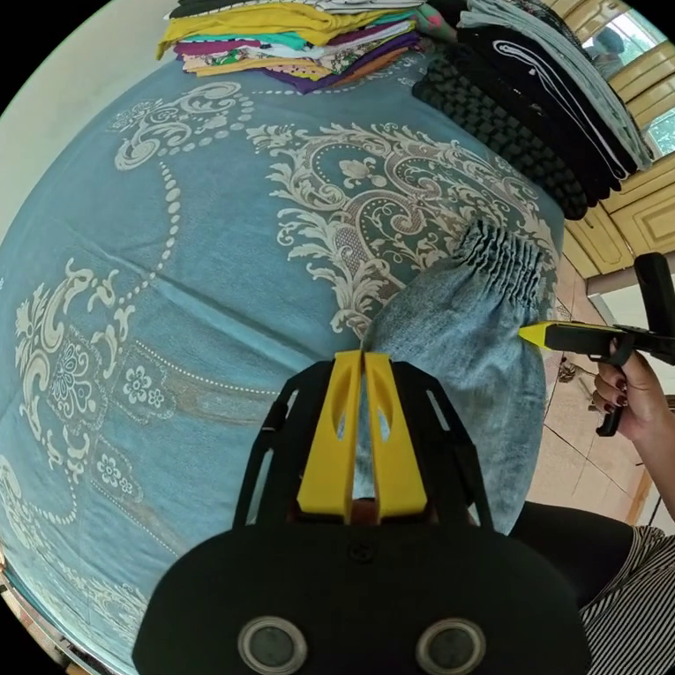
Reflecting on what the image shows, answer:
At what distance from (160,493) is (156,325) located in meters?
0.233

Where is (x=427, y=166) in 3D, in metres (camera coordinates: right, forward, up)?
(0.156, 0.383, 0.324)

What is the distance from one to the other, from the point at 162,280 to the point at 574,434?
7.515 feet

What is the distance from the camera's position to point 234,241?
320 mm

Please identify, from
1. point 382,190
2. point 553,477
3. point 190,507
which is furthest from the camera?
point 553,477

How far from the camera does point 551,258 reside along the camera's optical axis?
0.379 m

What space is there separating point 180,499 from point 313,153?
56.1cm

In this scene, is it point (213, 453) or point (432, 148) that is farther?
point (432, 148)

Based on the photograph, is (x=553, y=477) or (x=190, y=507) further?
(x=553, y=477)

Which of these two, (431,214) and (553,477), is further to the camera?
(553,477)

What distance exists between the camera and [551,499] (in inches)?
43.04

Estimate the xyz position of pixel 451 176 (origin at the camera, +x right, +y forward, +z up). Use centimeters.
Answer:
(20.4, 38.5, 31.1)

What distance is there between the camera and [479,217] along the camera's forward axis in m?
0.372

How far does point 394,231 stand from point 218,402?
1.109ft

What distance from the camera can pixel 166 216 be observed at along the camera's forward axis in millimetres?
319

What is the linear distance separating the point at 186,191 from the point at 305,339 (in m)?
0.320

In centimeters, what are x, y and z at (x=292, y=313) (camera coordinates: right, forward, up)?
(-5.7, 31.1, 3.0)

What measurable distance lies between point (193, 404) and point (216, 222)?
0.253m

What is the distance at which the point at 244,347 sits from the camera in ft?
0.980

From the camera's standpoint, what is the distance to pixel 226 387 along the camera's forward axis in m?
0.288

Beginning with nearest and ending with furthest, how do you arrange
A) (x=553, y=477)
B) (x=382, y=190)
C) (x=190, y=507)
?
(x=190, y=507) < (x=382, y=190) < (x=553, y=477)

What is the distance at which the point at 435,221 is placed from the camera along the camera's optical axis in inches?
14.13

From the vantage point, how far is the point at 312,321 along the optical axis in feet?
1.025
